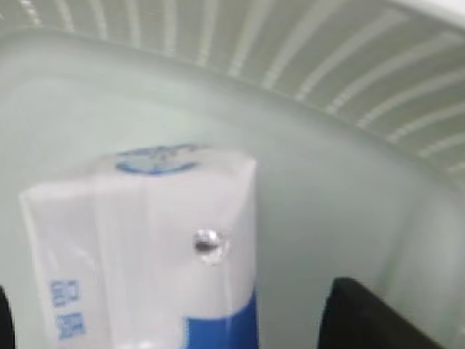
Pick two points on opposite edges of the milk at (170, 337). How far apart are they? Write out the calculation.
Physical span: about 3.1 cm
Edges: (54, 346), (257, 331)
Apparent span = sqrt((257 - 54)^2 + (346 - 331)^2) = 204 px
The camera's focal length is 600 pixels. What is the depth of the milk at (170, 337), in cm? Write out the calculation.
Distance from the camera = focal length * physical span / apparent span = 600 * 3.1 / 204 = 9.1 cm
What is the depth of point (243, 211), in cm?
8.8
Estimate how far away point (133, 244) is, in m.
0.089
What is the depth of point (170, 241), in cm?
8.8
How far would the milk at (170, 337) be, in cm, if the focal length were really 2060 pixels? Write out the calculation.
Distance from the camera = focal length * physical span / apparent span = 2060 * 3.1 / 204 = 31.3 cm
